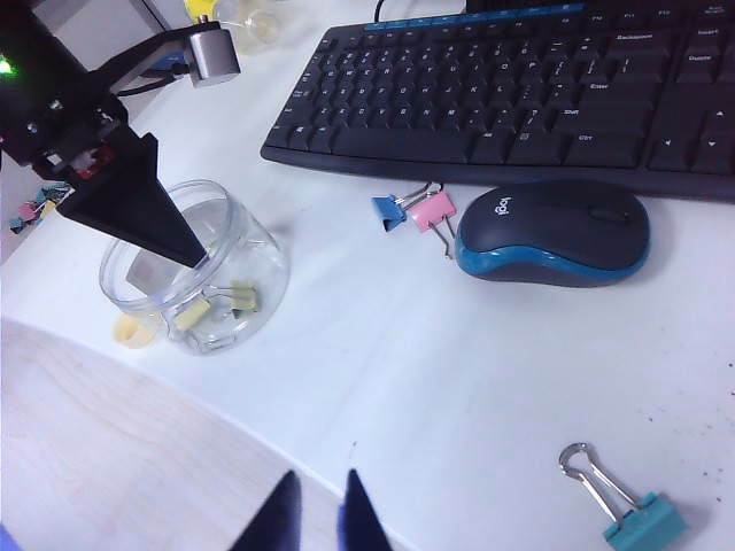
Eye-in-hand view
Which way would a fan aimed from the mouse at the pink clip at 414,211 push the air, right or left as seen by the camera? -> left
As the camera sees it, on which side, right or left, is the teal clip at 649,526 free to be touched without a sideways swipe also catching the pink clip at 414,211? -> right
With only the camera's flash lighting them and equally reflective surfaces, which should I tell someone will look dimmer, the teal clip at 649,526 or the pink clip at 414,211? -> the pink clip
